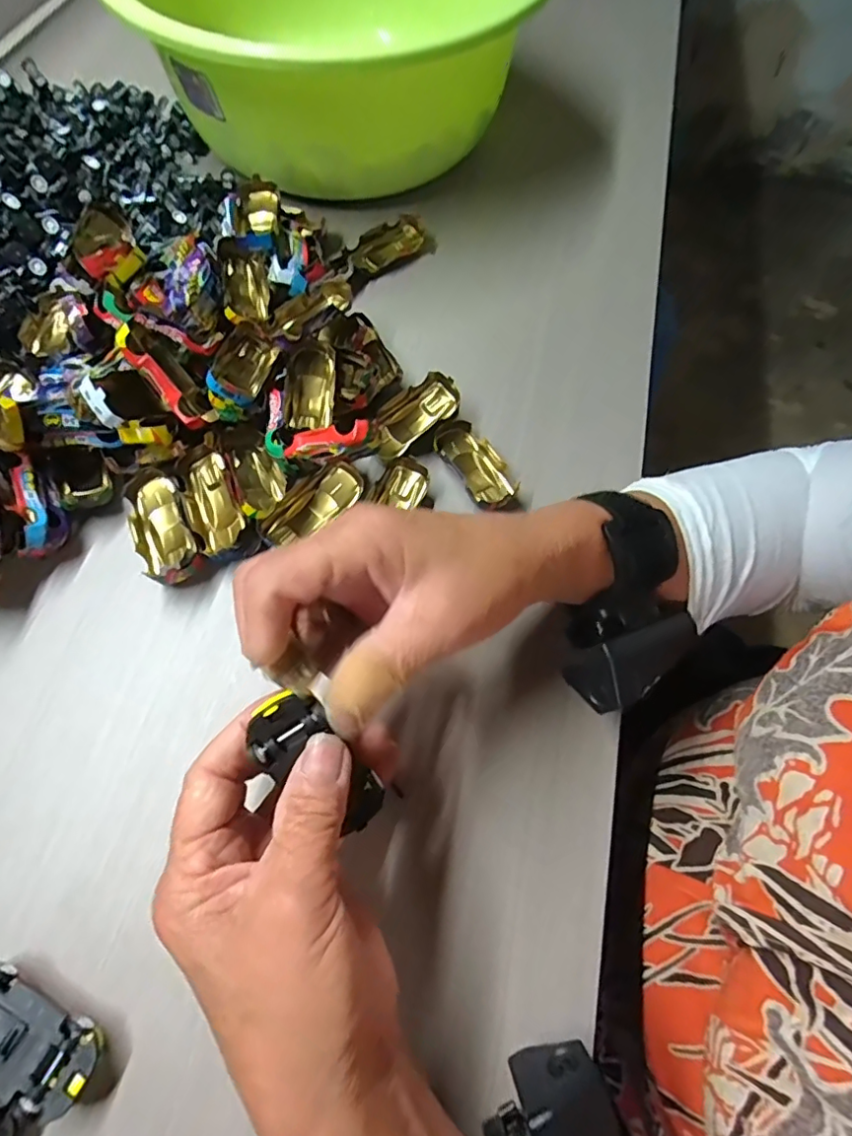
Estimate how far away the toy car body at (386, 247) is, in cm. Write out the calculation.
Edge pixels: (350, 266), (427, 229)
True span ≈ 6.6 cm
Apparent span = √((427 - 350)² + (266 - 229)²) = 85 px
Focal length ≈ 550 px
Depth = focal length × true span / apparent span = 550 × 6.6 / 85 = 42.7 cm
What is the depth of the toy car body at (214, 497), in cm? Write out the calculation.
Edge pixels: (199, 456), (227, 551)
True span ≈ 5.6 cm
Apparent span = √((227 - 199)² + (551 - 456)²) = 99 px
Depth = focal length × true span / apparent span = 550 × 5.6 / 99 = 31.1 cm
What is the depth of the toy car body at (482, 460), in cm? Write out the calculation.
Edge pixels: (446, 423), (511, 510)
True span ≈ 6.7 cm
Apparent span = √((511 - 446)² + (510 - 423)²) = 109 px
Depth = focal length × true span / apparent span = 550 × 6.7 / 109 = 33.8 cm
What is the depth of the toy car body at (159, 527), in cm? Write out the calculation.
Edge pixels: (139, 472), (181, 585)
True span ≈ 6.6 cm
Apparent span = √((181 - 139)² + (585 - 472)²) = 121 px
Depth = focal length × true span / apparent span = 550 × 6.6 / 121 = 30.0 cm
